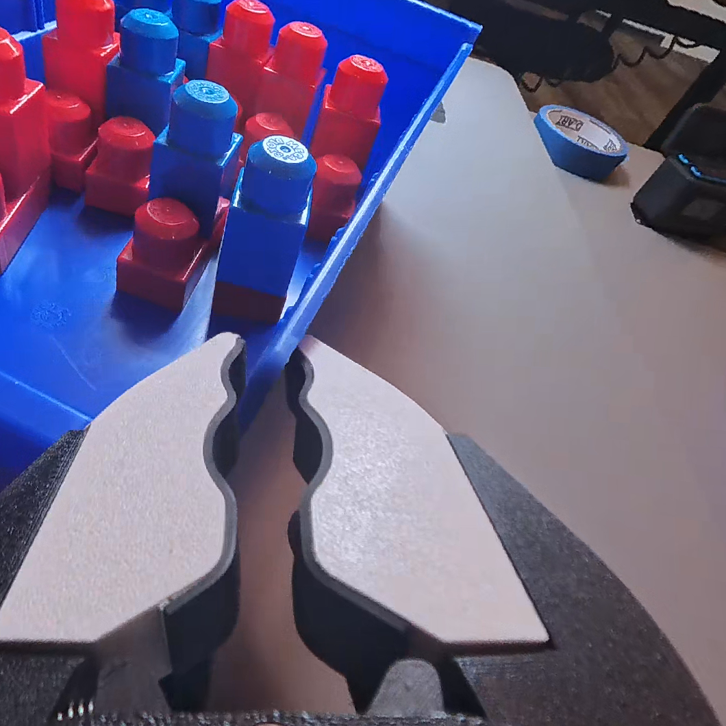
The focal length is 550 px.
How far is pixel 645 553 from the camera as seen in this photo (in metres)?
0.254

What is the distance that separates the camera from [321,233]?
0.944ft

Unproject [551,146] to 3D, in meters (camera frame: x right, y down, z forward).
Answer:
(0.171, -0.211, 0.586)

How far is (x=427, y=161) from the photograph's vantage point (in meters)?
0.427

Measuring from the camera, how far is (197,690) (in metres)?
0.152

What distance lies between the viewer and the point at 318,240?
29.1cm

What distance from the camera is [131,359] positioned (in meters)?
0.212

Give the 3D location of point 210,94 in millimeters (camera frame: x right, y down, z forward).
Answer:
(-62, -104, 209)

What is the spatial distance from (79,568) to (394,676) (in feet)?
0.134

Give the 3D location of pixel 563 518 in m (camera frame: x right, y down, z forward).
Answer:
(0.079, 0.066, 0.249)

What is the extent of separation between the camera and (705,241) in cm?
58.2

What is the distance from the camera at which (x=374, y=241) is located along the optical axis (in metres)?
0.336

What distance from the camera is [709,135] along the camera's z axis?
0.562 meters
